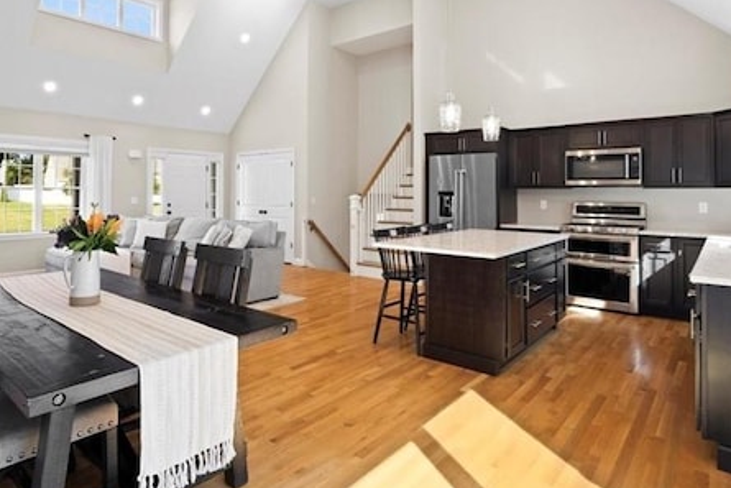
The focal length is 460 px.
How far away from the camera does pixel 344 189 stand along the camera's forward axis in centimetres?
888

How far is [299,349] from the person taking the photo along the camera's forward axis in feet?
13.0

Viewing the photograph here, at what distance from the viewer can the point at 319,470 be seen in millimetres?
2315

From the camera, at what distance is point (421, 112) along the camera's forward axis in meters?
6.70

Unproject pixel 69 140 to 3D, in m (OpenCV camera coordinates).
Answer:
(-4.90, -1.70, 6.97)

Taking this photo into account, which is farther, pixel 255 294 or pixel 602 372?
pixel 255 294

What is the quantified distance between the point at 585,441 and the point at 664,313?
10.5ft

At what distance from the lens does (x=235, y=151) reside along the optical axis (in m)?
9.34

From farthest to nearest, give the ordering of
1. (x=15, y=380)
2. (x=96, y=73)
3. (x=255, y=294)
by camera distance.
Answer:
(x=96, y=73) > (x=255, y=294) > (x=15, y=380)

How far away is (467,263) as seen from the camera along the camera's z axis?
3.59 m

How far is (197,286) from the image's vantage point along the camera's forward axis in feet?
8.31

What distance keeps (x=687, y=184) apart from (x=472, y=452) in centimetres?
438

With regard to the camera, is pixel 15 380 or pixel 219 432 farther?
pixel 219 432

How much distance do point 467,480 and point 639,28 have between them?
5781 mm

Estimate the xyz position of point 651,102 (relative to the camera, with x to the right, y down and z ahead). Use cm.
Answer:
(332, -170, 587)

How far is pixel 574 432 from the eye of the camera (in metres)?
2.85

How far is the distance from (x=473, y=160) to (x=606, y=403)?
3711 millimetres

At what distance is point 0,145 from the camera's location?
6.27m

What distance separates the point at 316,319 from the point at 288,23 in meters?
5.69

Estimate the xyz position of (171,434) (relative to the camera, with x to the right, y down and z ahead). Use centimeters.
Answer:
(-68, 66, 160)

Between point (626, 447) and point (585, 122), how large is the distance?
15.0ft

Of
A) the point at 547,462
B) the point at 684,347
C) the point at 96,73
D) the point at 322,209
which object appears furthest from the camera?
the point at 322,209

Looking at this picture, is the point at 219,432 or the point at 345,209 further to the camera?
the point at 345,209
